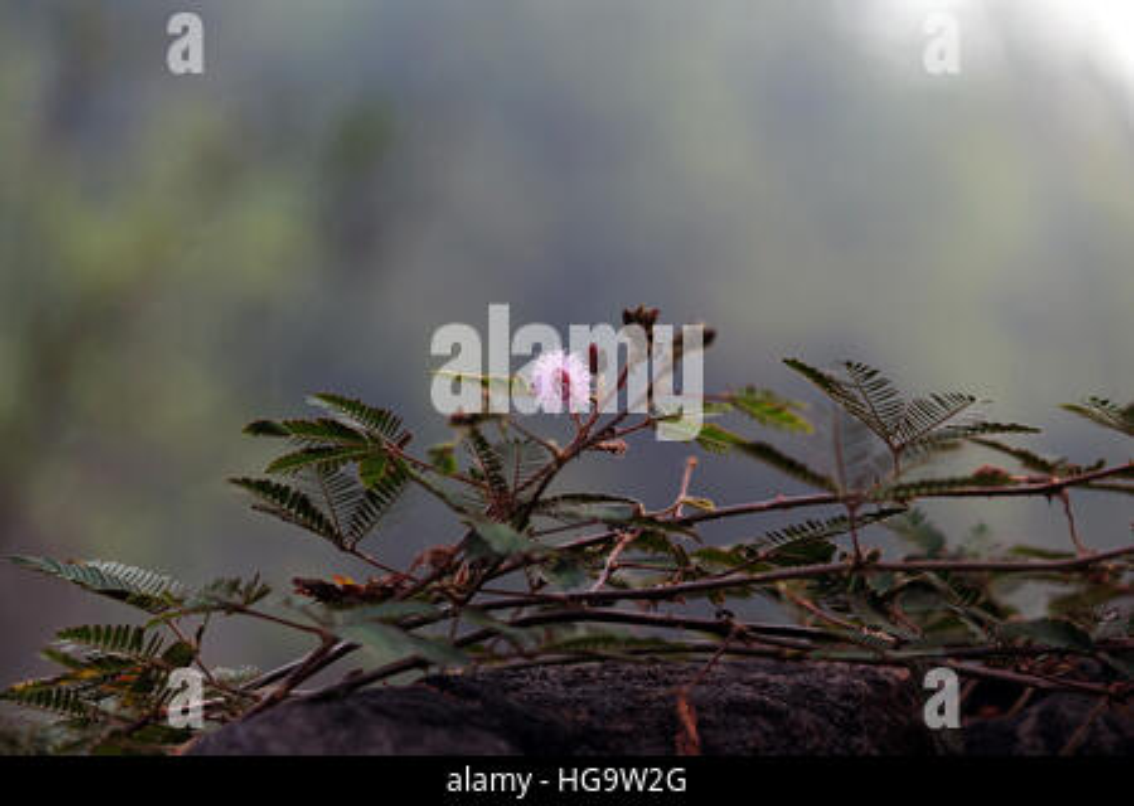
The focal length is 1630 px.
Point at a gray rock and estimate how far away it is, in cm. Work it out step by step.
Pixel: (603, 711)
Opposite edges: (190, 751), (916, 706)
Size in the image = sqrt((916 - 190)^2 + (751 - 706)^2) = 727 px
Real size: about 24.7 cm
Depth = focal length * real size / size in the image = 1630 * 24.7 / 727 = 55.4 cm
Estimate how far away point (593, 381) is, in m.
0.544
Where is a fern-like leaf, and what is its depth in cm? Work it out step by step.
Pixel: (288, 505)
Opposite edges: (230, 479), (338, 532)
Size in the image = sqrt((338 - 230)^2 + (532 - 479)^2) = 120 px
Real size: about 4.2 cm
Depth = focal length * real size / size in the image = 1630 * 4.2 / 120 = 57.0 cm
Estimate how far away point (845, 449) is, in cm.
52.6
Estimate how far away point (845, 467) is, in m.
0.524
